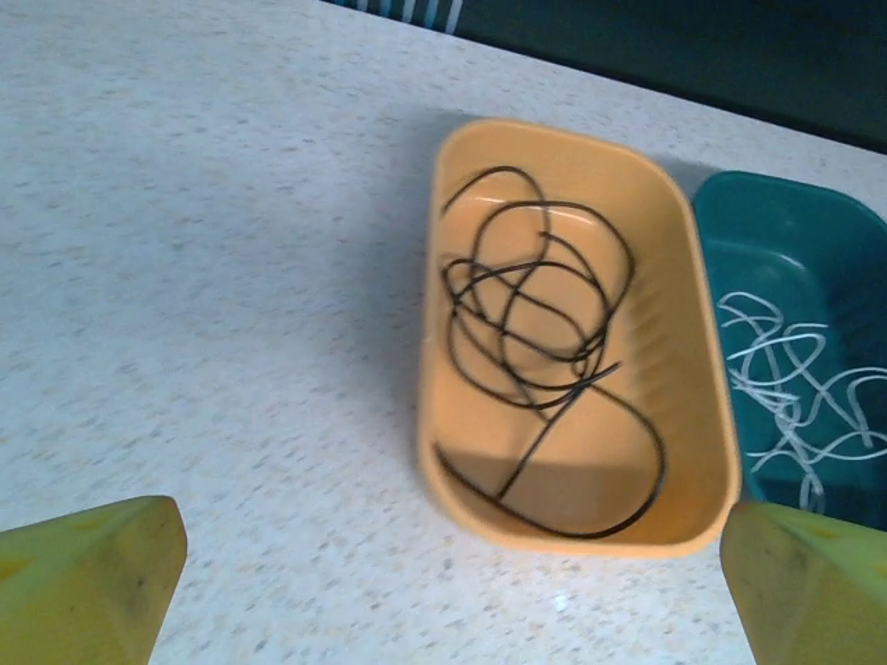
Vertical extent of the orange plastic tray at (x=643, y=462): 66 millimeters
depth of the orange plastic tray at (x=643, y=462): 320 millimeters
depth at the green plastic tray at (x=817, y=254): 407 millimeters
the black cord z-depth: 344 millimeters
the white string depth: 382 millimeters
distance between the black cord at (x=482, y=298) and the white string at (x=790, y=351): 229 millimeters
